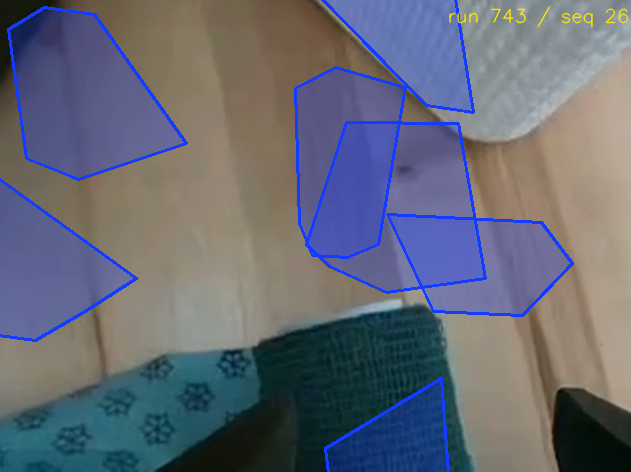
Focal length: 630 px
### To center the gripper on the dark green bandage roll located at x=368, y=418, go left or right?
left

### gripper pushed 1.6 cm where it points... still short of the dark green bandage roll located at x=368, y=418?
yes

